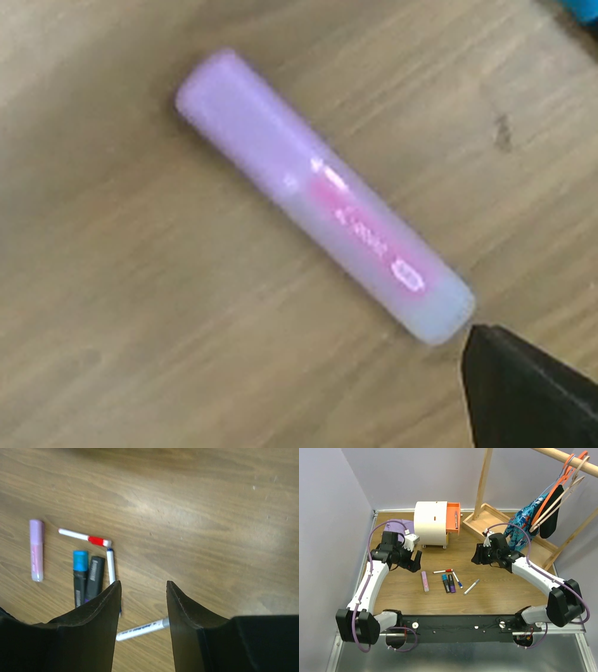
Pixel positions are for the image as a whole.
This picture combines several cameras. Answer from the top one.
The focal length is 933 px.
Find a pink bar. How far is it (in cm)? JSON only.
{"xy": [323, 200], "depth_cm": 28.2}
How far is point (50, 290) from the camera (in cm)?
29.4
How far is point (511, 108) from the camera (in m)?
0.302
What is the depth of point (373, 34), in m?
0.291
